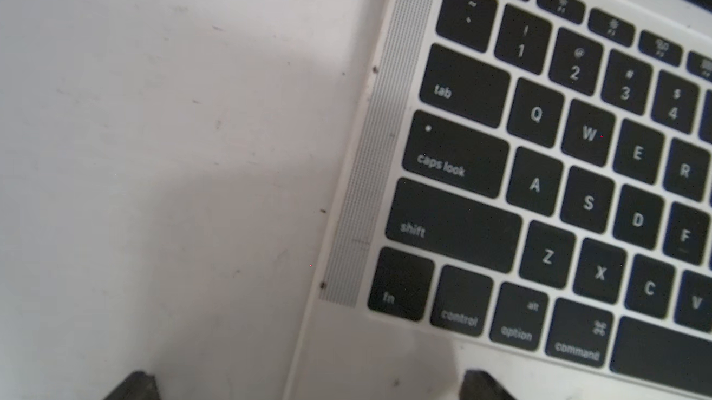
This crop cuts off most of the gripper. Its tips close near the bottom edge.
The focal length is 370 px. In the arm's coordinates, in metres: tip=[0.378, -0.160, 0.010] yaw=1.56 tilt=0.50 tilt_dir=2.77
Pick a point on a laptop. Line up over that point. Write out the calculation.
Laptop: pixel (578, 237)
Spot straight below the gripper: (305, 370)
Gap right in the picture ≈ 0.085 m
Gap up in the picture ≈ 0.033 m
Picture right, in the arm's axes = (cos(yaw), sin(yaw)) = (cos(1.56), sin(1.56)) = (0.011, 1.000)
Picture up, in the arm's axes = (-sin(yaw), cos(yaw)) = (-1.000, 0.011)
Move = gap right × picture right + gap up × picture up = 0.085 × (0.011, 1.000) + 0.033 × (-1.000, 0.011) = (-0.032, 0.085) m
Target = tip + move = (0.378, -0.160) + (-0.032, 0.085) = (0.346, -0.075) m
Distance to move = √((-0.032)² + 0.085²) = 0.091 m
Already lined up (within 0.02 m)? 0.091 ≥ 0.02, so no
